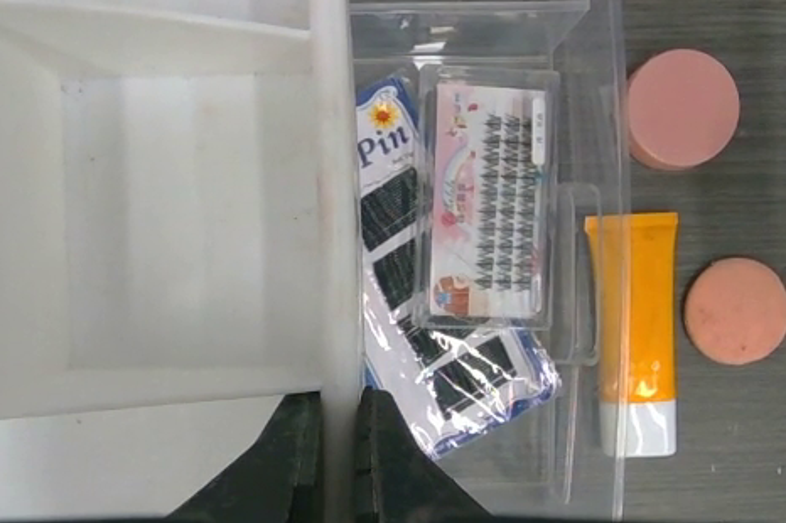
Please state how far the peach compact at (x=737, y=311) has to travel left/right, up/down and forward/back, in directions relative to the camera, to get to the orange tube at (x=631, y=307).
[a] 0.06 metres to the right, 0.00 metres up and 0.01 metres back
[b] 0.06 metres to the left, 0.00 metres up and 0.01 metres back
[b]
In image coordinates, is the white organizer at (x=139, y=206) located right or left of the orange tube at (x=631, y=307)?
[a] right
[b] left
[b]
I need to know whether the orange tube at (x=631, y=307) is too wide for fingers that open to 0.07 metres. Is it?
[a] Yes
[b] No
[b]
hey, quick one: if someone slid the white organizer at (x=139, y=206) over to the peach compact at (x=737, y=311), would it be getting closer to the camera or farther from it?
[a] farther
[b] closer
[a]
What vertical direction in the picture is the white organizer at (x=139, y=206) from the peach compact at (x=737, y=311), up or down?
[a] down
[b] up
[b]
